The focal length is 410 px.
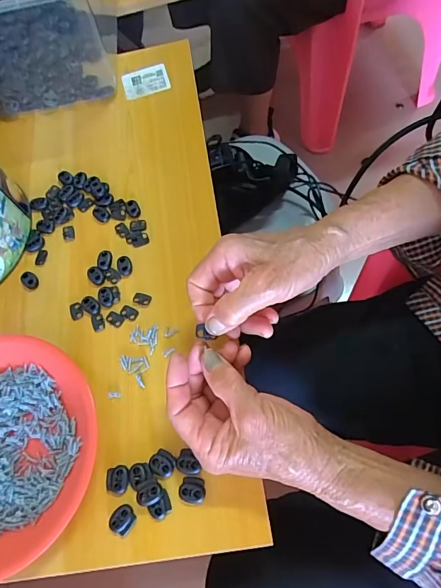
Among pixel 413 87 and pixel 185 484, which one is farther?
pixel 413 87

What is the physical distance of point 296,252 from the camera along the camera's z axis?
30.8 cm

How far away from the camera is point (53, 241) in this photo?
0.45m

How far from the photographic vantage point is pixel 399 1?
0.81 m

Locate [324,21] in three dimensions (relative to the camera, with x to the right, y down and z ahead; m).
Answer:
(0.202, -0.529, 0.797)

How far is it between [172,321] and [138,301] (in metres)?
0.04

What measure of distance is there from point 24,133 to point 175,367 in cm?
38.7

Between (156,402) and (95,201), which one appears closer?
(156,402)

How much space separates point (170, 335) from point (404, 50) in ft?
4.26

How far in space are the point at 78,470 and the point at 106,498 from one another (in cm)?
3.5

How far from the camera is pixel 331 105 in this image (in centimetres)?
95.5

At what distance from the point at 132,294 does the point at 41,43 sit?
402 mm

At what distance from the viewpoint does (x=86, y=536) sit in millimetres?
334

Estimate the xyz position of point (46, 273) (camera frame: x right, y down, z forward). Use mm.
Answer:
(-185, -22, 438)

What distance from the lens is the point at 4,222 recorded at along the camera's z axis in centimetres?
41.8

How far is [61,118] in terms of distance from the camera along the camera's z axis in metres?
0.52

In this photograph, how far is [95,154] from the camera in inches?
19.29

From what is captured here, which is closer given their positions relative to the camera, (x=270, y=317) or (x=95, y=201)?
(x=270, y=317)

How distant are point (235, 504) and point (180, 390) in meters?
0.11

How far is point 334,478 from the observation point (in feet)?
0.96

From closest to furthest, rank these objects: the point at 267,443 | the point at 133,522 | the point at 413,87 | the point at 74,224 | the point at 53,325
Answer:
the point at 267,443 < the point at 133,522 < the point at 53,325 < the point at 74,224 < the point at 413,87

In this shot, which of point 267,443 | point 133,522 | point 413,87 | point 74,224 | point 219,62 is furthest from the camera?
point 413,87

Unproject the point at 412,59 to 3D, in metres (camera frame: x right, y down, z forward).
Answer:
(0.589, -0.721, 1.261)
